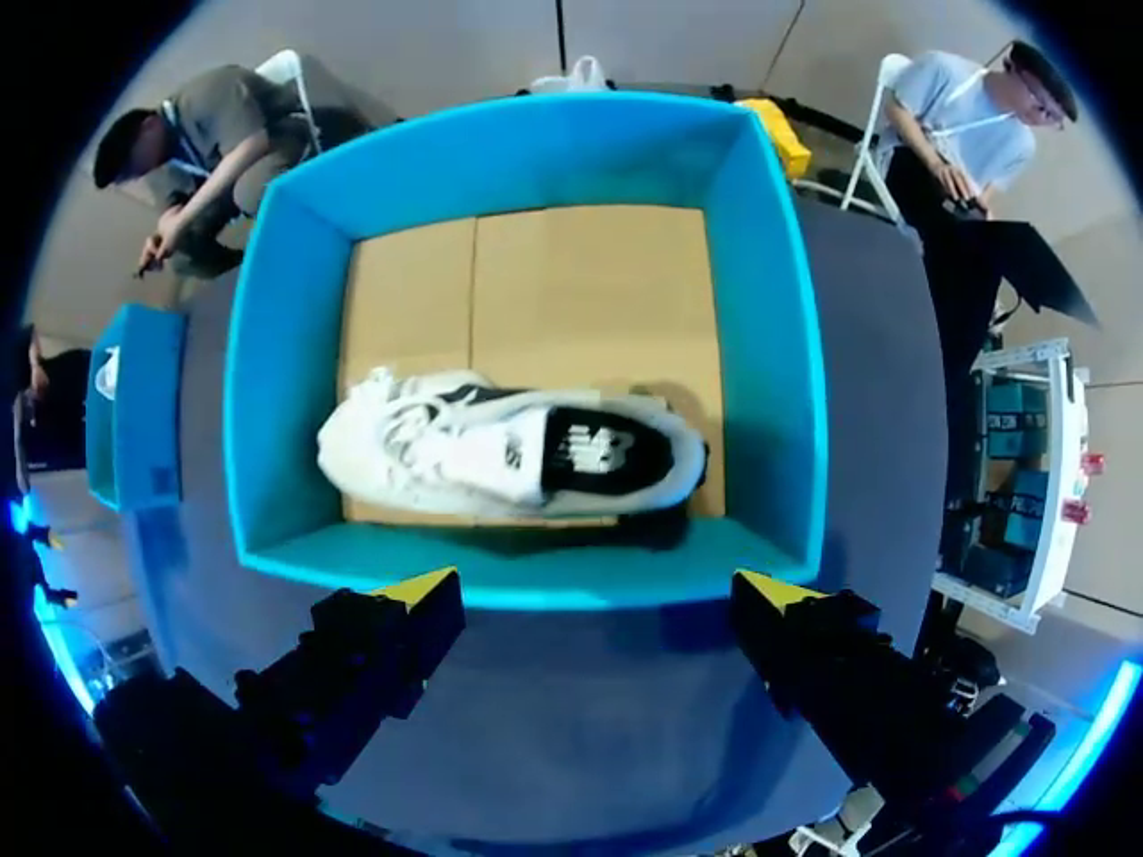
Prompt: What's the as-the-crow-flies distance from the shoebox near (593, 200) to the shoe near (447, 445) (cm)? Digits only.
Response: 24.7

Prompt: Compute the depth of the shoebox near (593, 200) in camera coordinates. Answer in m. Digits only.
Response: 0.289

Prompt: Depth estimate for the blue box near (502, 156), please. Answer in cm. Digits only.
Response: 21.6

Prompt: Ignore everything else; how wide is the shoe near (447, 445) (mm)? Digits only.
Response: 70

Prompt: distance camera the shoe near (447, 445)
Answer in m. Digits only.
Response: 0.211

